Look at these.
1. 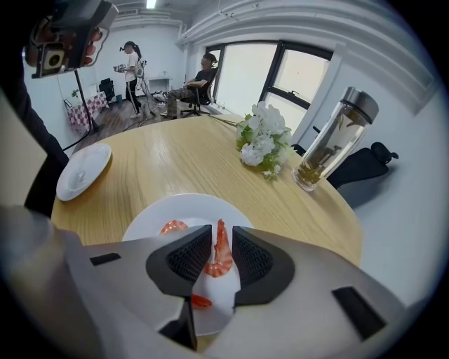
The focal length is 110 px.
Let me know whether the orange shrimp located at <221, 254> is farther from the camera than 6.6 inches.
No.

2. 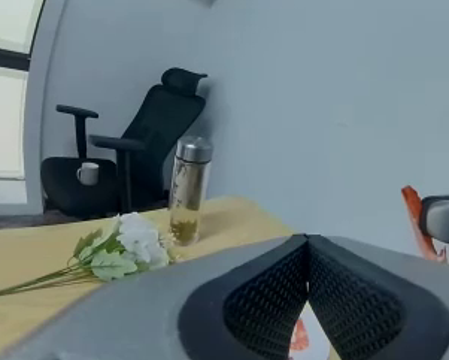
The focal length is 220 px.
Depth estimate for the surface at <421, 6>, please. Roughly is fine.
16 inches.

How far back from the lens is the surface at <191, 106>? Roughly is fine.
51 inches.

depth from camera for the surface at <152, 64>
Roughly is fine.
58 inches.

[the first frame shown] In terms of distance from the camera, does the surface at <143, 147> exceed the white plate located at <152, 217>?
Yes.

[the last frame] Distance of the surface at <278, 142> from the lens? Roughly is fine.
40 inches.

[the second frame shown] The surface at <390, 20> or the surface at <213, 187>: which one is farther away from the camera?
The surface at <213, 187>.

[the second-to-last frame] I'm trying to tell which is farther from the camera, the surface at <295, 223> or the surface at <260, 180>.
The surface at <260, 180>.

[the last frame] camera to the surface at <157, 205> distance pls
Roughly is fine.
52 inches.

